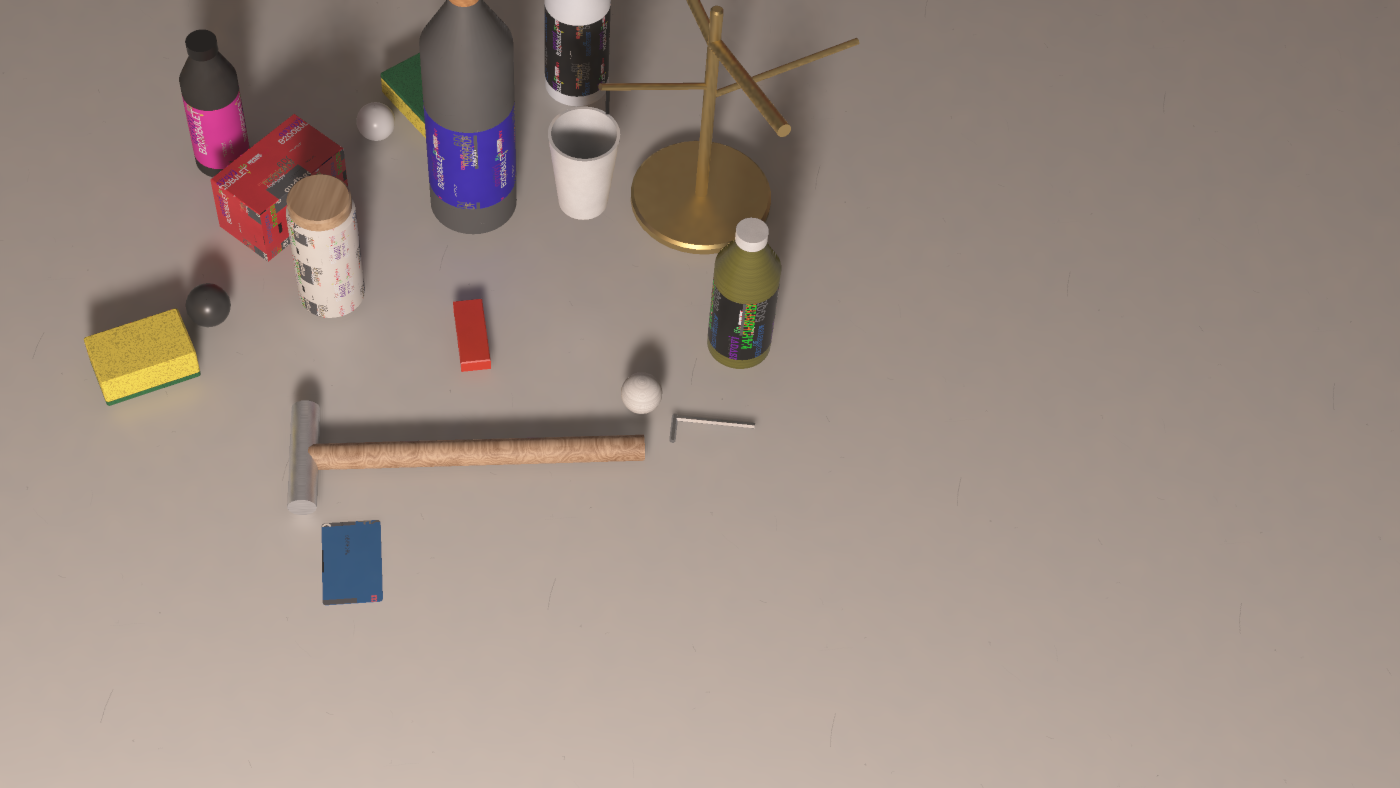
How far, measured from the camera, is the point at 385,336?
214.2 centimetres

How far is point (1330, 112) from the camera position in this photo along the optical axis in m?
2.379

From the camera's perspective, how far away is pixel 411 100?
7.469 ft

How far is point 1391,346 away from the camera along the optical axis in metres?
2.203

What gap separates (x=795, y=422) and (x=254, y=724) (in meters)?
0.584

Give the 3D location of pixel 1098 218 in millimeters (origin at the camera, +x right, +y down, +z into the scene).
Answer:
(415, -183, 2276)

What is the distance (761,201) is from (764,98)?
0.261m

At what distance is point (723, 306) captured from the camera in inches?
81.58

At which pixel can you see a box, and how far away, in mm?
(270, 181), 2147 mm

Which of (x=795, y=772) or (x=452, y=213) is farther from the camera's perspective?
(x=452, y=213)

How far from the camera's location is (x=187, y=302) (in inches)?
83.17

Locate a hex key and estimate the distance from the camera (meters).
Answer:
[704,421], 2.100 meters

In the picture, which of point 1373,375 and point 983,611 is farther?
point 1373,375

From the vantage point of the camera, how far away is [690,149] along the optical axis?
2.280 metres

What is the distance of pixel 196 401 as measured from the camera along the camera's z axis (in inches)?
82.15

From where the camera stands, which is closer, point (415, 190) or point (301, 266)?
point (301, 266)

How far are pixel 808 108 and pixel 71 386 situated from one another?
81.6 cm

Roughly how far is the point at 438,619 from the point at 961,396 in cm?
55.7

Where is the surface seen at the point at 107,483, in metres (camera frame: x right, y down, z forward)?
(-0.550, 0.083, 2.030)
